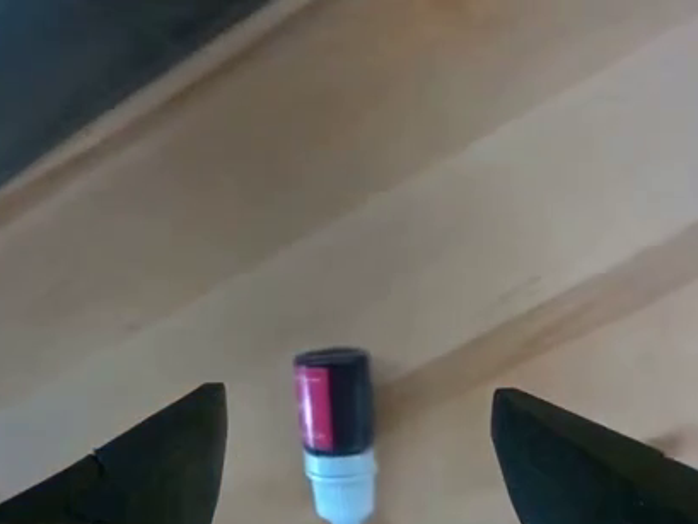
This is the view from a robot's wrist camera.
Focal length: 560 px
Advancing 0.04 m: do the gripper fingertips pass the white cap @ (x=342, y=475)? Reply YES or NO.
=> YES
Where is the white cap @ (x=342, y=475) vertically in the frame compared to the small bottle @ (x=333, y=386), up or down?
=> down
